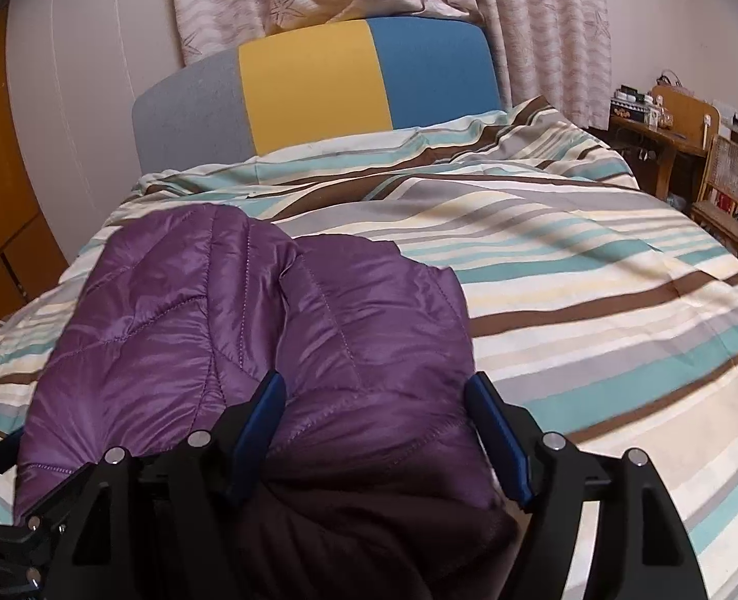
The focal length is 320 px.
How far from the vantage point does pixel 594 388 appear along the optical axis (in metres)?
0.137

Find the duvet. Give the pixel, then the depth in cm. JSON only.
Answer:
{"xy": [580, 290], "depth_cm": 19.5}

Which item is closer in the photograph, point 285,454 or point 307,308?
point 285,454

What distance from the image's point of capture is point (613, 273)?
0.199m

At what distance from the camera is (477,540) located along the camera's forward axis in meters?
0.073

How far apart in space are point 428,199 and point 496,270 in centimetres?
10.6

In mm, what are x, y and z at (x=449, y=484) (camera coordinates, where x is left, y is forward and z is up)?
(-27, 91, -62)

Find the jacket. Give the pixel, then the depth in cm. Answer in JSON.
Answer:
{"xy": [195, 315], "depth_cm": 13.2}

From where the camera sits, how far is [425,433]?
102mm

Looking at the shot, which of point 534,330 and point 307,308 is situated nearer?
point 307,308

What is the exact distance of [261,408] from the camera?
90mm

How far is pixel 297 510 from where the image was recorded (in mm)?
87

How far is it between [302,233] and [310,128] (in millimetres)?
594

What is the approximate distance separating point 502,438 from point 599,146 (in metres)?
0.753

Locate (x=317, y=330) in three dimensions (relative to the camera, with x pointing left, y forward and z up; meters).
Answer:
(0.022, 0.131, -0.013)

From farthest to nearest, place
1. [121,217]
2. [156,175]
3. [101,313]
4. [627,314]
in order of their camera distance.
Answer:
[156,175] → [121,217] → [627,314] → [101,313]

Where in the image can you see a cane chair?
(734, 197)

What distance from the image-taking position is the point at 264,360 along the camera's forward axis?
0.430ft

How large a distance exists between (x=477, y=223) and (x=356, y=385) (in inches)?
8.18

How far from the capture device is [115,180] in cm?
96.5
